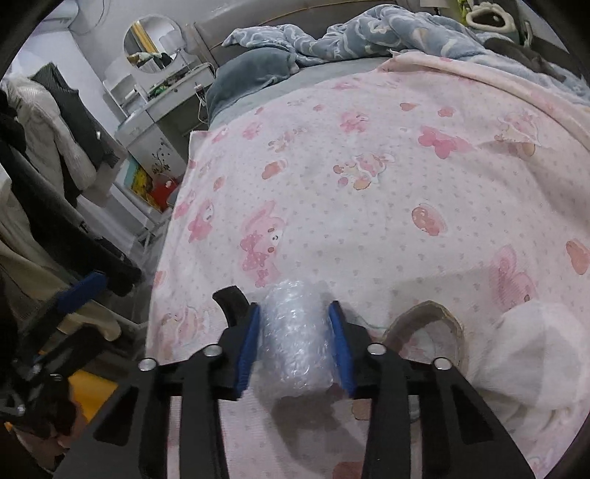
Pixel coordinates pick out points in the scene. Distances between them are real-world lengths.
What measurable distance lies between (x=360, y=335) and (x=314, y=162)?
181 millimetres

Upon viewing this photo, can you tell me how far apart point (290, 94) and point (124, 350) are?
1.11 metres

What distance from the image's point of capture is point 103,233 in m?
0.94

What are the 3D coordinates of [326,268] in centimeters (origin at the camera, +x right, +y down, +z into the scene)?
(2.1, 1.3, 14.4)

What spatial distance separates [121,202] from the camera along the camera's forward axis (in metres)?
1.00

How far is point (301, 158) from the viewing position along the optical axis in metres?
0.23

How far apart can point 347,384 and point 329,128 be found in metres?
0.28

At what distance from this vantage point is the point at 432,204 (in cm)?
13.9

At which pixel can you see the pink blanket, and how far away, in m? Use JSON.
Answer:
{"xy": [369, 206], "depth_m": 0.160}

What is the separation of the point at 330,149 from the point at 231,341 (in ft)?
0.69

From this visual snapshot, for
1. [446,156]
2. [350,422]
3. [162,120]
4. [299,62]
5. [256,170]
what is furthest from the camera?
[162,120]

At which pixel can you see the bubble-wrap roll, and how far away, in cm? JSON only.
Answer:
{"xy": [297, 339], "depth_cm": 9.6}

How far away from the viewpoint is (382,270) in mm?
128

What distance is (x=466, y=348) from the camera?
82mm

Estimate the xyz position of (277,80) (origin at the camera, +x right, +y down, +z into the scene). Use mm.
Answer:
(-57, -569, 613)

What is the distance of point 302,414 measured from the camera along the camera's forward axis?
9.5cm

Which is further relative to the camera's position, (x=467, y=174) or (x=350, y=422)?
(x=467, y=174)

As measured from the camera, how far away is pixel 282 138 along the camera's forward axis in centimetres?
28.5

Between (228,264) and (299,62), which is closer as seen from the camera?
(228,264)
